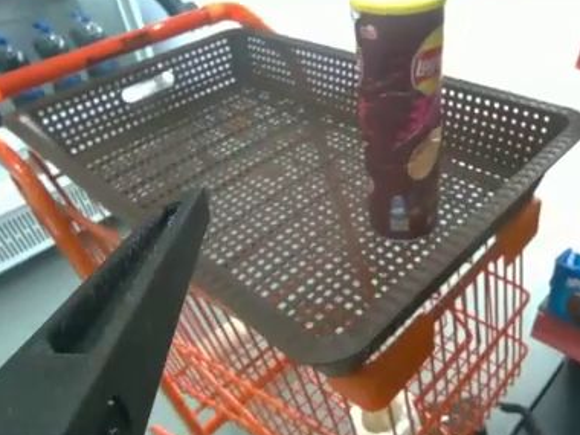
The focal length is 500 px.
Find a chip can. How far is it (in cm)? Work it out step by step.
Position in the image: (400, 110)
Endpoints: (359, 120), (441, 116)
Size in the image = √((441 − 359)² + (120 − 116)²) = 82 px
True size ≈ 6.5 cm
Distance from the camera = focal length × true size ÷ size in the image = 500 × 6.5 ÷ 82 = 39.6 cm
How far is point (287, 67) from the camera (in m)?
0.714
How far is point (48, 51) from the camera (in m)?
1.604
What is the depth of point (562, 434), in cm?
106.8
